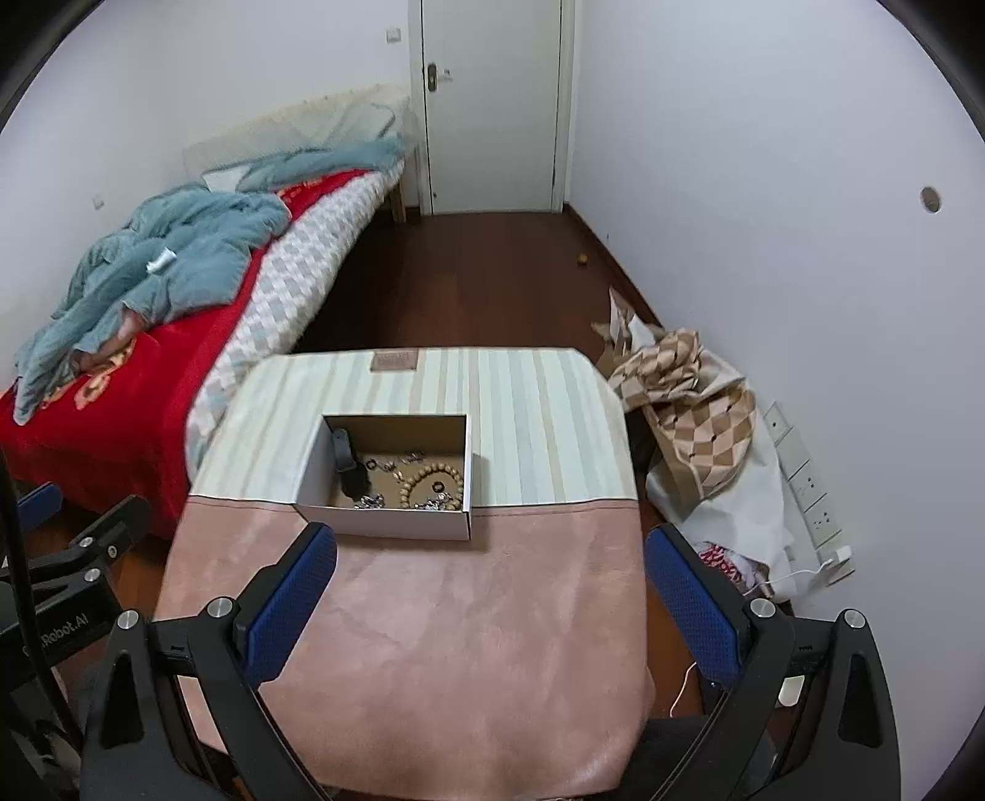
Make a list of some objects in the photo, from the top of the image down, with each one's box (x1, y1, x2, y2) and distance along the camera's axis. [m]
- blue blanket: [236, 136, 405, 192]; 1.491 m
- checkered fabric bag: [609, 330, 755, 508]; 0.809 m
- white cardboard box: [294, 415, 473, 541]; 0.453 m
- white power socket: [789, 460, 827, 512]; 0.609 m
- beaded bracelet: [401, 463, 464, 511]; 0.419 m

